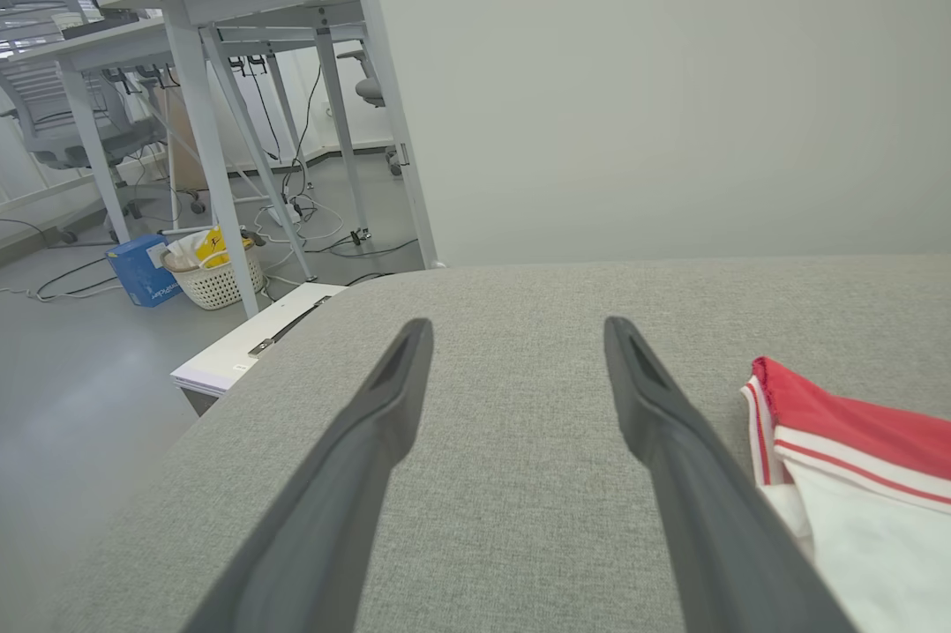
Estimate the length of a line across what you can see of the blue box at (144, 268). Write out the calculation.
Real size ≈ 22.6 cm
Edges: (133, 240), (159, 304)
Size in pixels = √((159 − 133)² + (304 − 240)²) = 69 px
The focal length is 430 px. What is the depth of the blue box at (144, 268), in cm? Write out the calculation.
Distance = focal length × real size ÷ size in pixels = 430 × 22.6 ÷ 69 = 140.8 cm
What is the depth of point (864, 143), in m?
0.528
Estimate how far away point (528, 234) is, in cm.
72.0
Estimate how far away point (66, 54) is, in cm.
113.8
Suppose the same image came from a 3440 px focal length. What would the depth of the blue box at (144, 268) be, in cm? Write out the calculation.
Distance = focal length × real size ÷ size in pixels = 3440 × 22.6 ÷ 69 = 1126.7 cm
